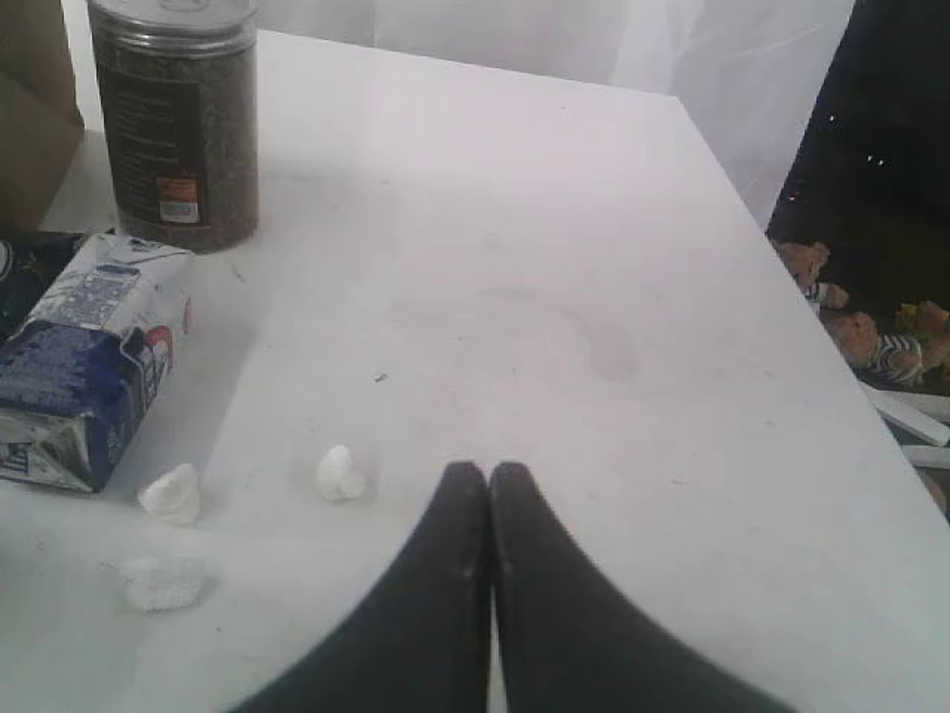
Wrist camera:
What's the forward offset of the blue-white carton at x=91, y=357 from the fingertips along the tool axis? Answer in mm.
That'd be 141 mm.
Can you confirm the blue-white carton at x=91, y=357 lies to the right of the end effector?
No
For the next grasp on the dark can at x=174, y=119, shift left or shift right?
I'm going with left.
Where is the dark can at x=174, y=119 vertically relative to where my hand is pointing, in the wrist camera image? Answer in mm.
Go 44 mm up.
If the gripper moves 100 mm in the direction it points, is it still short of the dark can at x=174, y=119, or not?
Yes
